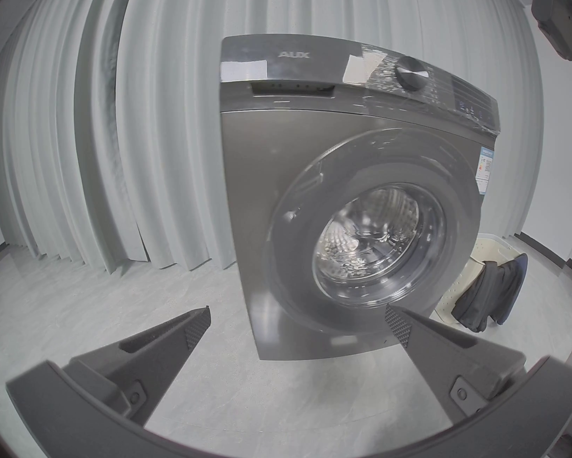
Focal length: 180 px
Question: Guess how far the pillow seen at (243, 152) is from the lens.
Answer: The camera can't see the pillow from here.

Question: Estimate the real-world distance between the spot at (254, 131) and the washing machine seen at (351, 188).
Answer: 7 inches

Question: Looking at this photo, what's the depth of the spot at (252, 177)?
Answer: 11 inches

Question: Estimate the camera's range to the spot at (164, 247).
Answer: 38 inches

